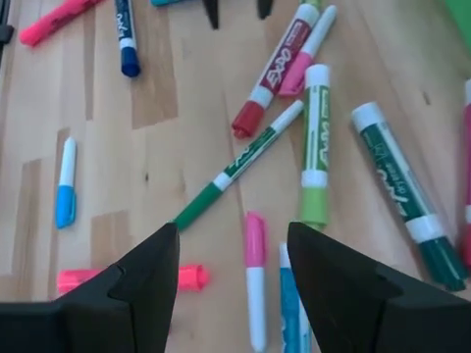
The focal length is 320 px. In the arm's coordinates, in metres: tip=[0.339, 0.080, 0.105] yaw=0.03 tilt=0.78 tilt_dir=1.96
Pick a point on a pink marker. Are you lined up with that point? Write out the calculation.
Pink marker: at (253, 265)
Going straight down, the gripper lands at: (277, 265)
Error right in the picture ~ -0.014 m
Error up in the picture ~ 0.000 m
Picture right, in the arm's axes = (cos(yaw), sin(yaw)) = (cos(0.03), sin(0.03)) = (1.000, 0.030)
Picture up, in the arm's axes = (-sin(yaw), cos(yaw)) = (-0.030, 1.000)
Move = error right * picture right + error up * picture up = -0.014 * (1.000, 0.030) + 0.000 * (-0.030, 1.000) = (-0.014, 0.000) m
Target = tip + move = (0.339, 0.080) + (-0.014, 0.000) = (0.325, 0.080) m
Length of the move = sqrt((-0.014)**2 + 0.000**2) = 0.014 m
Lined up (within 0.02 m)? 0.014 < 0.02, so yes
